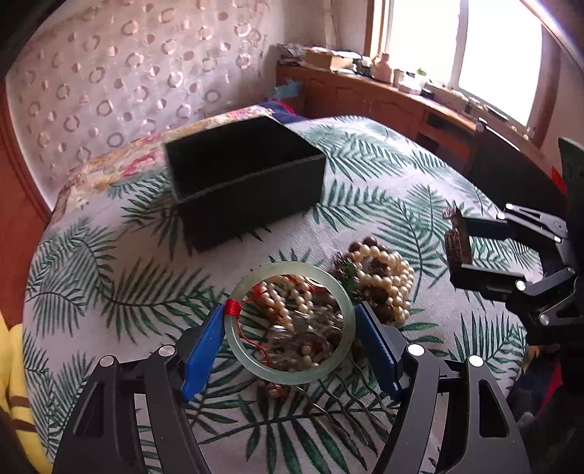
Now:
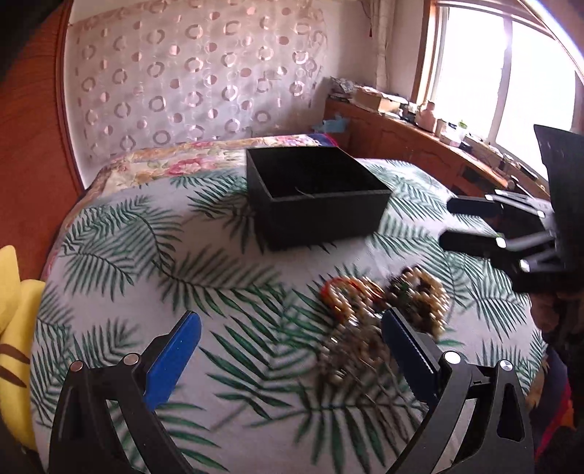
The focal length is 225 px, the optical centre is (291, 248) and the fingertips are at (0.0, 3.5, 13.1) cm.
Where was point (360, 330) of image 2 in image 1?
[299, 332]
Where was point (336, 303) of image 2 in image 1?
[268, 303]
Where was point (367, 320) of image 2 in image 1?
[307, 318]
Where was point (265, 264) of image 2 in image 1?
[194, 268]
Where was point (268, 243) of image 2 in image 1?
[194, 243]
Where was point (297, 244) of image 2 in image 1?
[225, 237]
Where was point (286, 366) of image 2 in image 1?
[224, 381]
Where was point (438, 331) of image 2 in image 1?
[401, 318]
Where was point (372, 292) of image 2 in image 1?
[311, 282]
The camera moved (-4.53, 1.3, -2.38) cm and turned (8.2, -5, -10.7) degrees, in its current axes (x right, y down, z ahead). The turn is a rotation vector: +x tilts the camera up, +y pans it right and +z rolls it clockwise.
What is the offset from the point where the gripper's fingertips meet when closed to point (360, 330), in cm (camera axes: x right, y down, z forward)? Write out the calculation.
In image 1: (299, 332)
Lens distortion: too large to triangulate
Depth by eye ~ 13.7 cm
Right of the camera ~ 4.6 cm
Down from the camera ~ 5.5 cm
From the fingertips = (right, down, depth) - fingertips = (4.6, 5.5, 13.7) - (0.0, 3.5, 13.1) = (4.6, 2.0, 0.6) cm
Would the fingertips close on that exact spot? no
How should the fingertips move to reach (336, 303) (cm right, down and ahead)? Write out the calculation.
In image 1: (268, 303)
Lens distortion: small
With the camera's turn undone = (268, 303) rotated by (-8.2, 5, 10.7) degrees = (274, 334)
Shift in x = 274 - 336 = -62 px
Pixels from centre = 274 - 291 = -17 px
Depth = (focal length * move right - pixels from centre * move ahead) / shift = (225 * (-4.53) - (-17) * (-2.38)) / (-62) = (-1019.25 - 40.46) / (-62) = -1059.71 / (-62) = 17.1 cm
Right of the camera = (x - centre x) * depth / focal length = (336 - 291) * 17.1 / 225 = 3.4 cm
Down from the camera = (y - centre y) * depth / focal length = (303 - 248) * 17.1 / 225 = 4.2 cm
From the fingertips = (right, down, depth) - fingertips = (3.4, 4.2, 17.1) - (0.0, 3.5, 13.1) = (3.4, 0.7, 4.0) cm
Would the fingertips close on that exact spot? no
